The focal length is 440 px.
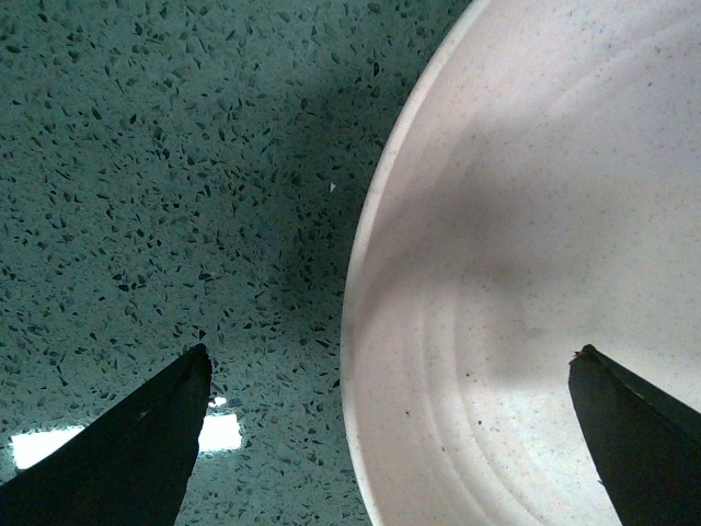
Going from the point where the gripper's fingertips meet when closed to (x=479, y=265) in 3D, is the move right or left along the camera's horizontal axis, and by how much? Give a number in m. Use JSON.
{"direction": "right", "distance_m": 0.025}

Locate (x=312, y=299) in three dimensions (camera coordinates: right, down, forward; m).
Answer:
(-0.010, 0.008, 0.119)

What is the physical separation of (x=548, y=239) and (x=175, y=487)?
0.10 m

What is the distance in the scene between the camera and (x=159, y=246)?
117 mm

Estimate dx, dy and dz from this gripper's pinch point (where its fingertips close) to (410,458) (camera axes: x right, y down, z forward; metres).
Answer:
(0.006, 0.027, 0.010)

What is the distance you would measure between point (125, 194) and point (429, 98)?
81mm

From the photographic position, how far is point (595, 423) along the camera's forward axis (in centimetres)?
9.2

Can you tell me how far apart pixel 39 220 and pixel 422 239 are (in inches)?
4.01

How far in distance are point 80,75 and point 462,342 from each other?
12.1 centimetres

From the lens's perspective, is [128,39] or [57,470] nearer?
[57,470]

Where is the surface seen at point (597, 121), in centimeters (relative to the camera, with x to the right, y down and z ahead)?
(6.3, -3.8, 11.1)

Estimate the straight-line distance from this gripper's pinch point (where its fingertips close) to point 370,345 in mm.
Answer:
6

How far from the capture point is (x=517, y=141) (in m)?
0.11

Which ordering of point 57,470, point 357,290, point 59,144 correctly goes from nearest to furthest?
point 57,470 < point 357,290 < point 59,144

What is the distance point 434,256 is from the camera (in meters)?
0.12

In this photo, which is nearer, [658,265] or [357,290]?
[357,290]

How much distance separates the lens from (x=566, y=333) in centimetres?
11.8

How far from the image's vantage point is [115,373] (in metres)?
0.12

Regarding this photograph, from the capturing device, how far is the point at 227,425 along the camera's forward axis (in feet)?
0.41

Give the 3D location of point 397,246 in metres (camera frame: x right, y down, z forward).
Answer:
(0.012, -0.006, 0.112)

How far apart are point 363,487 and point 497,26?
0.338 ft

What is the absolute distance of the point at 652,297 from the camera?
117 mm

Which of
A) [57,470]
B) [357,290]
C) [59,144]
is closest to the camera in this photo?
[57,470]

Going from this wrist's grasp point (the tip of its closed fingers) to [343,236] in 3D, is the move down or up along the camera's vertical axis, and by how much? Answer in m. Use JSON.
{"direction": "up", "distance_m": 0.030}

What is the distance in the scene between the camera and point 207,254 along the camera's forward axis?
0.12 m

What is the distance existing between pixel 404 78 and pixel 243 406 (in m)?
0.10

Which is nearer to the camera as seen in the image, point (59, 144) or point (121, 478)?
point (121, 478)
